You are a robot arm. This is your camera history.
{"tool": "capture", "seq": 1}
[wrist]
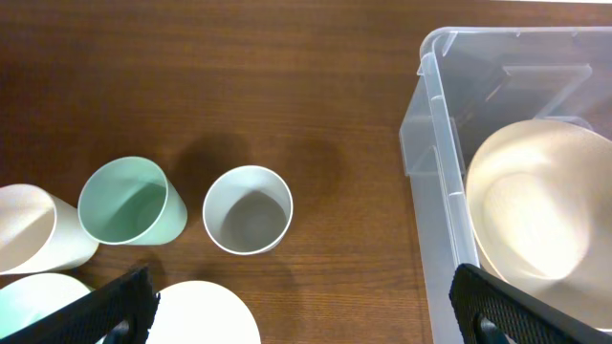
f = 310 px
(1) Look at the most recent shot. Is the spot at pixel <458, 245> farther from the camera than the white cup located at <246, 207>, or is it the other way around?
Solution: Comparing the spot at pixel <458, 245> with the white cup located at <246, 207>, the object at greater depth is the white cup located at <246, 207>.
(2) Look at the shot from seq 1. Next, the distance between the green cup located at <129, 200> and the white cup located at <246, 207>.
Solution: The segment joining the green cup located at <129, 200> and the white cup located at <246, 207> has a length of 12.1 cm.
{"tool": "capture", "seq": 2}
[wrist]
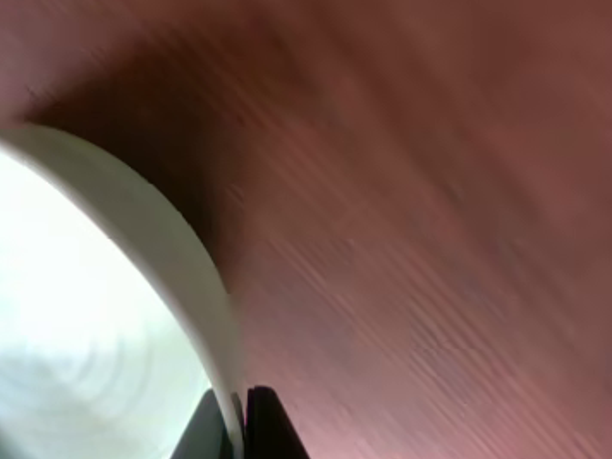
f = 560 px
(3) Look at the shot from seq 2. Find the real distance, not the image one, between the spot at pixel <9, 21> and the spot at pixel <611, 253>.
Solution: The actual distance between the spot at pixel <9, 21> and the spot at pixel <611, 253> is close to 14.5 cm.
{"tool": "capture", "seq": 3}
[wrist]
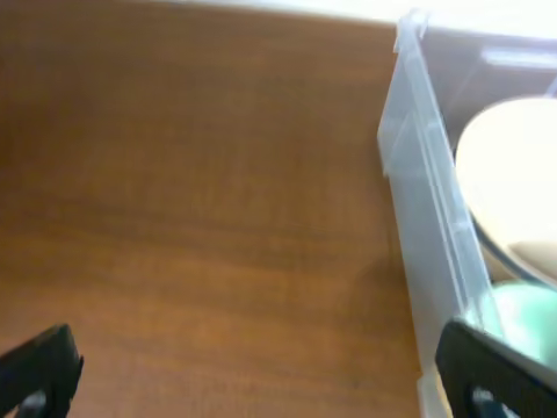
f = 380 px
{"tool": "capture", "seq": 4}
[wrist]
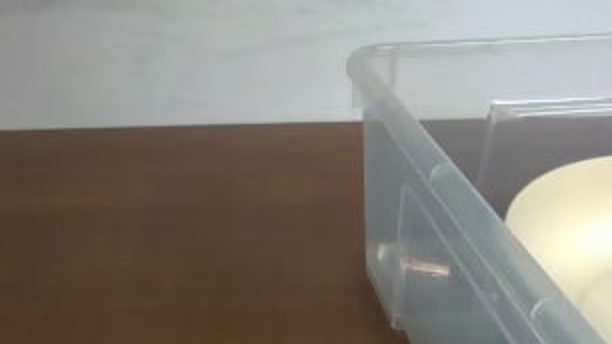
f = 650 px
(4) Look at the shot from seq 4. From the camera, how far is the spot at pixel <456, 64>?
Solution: The camera is separated from the spot at pixel <456, 64> by 39.3 cm.
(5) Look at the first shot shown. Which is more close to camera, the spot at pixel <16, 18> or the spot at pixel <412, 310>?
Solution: Of the spot at pixel <16, 18> and the spot at pixel <412, 310>, the lower depth value goes to the spot at pixel <412, 310>.
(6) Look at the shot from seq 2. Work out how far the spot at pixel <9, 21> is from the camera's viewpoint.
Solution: From where the picture was taken, the spot at pixel <9, 21> is about 11.5 cm away.
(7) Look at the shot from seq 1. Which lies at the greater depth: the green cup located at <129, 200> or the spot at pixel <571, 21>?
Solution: Measured from the camera, the farther of the green cup located at <129, 200> and the spot at pixel <571, 21> is the spot at pixel <571, 21>.
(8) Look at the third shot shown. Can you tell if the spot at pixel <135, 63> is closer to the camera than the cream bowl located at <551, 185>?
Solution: no
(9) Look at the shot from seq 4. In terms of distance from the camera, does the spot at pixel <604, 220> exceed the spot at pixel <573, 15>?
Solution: no
